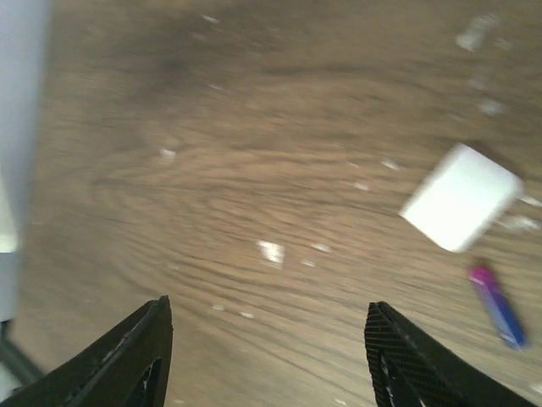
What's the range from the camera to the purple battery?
Approximately 17.3cm

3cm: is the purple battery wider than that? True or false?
False

